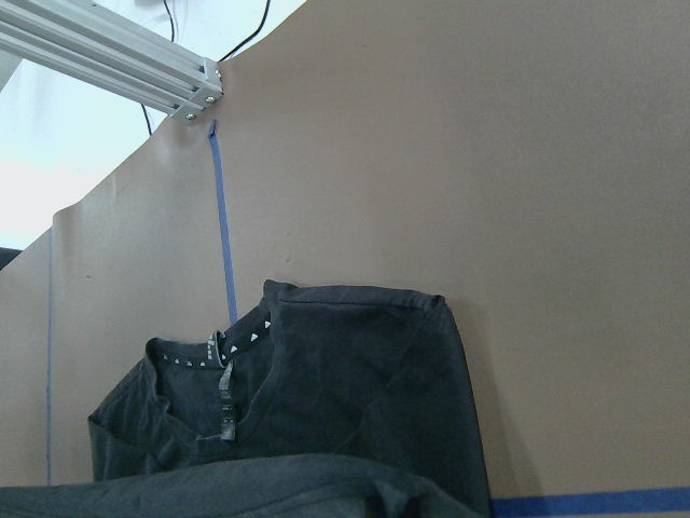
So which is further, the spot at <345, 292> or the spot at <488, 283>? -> the spot at <345, 292>
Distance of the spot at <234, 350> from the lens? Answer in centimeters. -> 42.1 centimeters
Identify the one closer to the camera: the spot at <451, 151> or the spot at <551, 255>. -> the spot at <551, 255>
